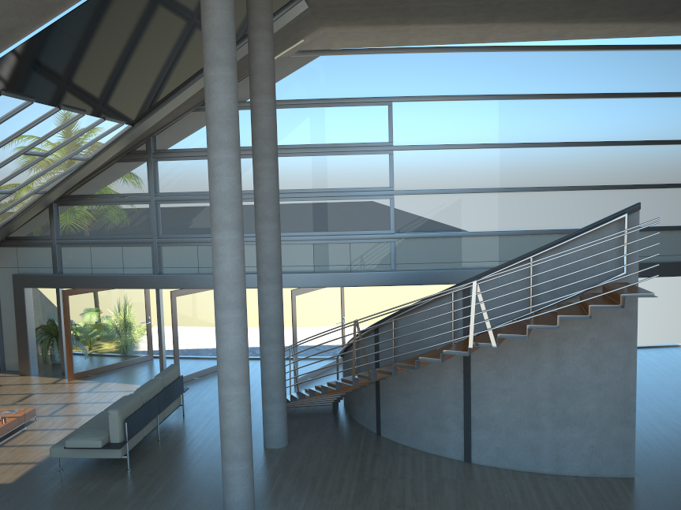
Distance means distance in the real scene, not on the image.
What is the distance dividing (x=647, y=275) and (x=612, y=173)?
88.1 inches

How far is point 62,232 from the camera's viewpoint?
15.4m

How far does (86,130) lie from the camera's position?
39.4ft

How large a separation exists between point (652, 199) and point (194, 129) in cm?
964

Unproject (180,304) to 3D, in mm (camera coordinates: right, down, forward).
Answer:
(-3320, 1033, 14543)

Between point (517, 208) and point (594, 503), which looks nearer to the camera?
point (594, 503)

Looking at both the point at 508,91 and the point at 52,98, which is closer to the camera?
the point at 52,98

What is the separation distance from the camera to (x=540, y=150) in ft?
46.8

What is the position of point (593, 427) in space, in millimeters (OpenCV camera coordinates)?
(3345, 2289, 9176)

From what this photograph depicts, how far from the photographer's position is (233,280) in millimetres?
8129

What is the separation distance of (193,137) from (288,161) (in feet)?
6.69

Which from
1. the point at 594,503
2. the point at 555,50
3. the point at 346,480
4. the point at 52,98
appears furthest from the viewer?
the point at 555,50

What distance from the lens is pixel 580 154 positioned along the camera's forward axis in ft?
47.1

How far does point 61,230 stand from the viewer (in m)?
15.4

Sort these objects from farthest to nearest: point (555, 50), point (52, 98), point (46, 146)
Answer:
point (555, 50)
point (46, 146)
point (52, 98)

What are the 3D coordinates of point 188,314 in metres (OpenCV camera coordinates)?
(-3.20, 1.25, 14.75)

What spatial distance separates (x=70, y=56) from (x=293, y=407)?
6.97m

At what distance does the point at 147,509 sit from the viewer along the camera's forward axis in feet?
28.5

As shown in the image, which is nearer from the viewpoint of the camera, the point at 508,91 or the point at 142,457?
the point at 142,457

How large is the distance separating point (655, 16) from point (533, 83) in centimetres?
256

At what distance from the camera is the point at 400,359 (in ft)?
34.6

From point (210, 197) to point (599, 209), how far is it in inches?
370

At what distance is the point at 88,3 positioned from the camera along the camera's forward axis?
8037mm
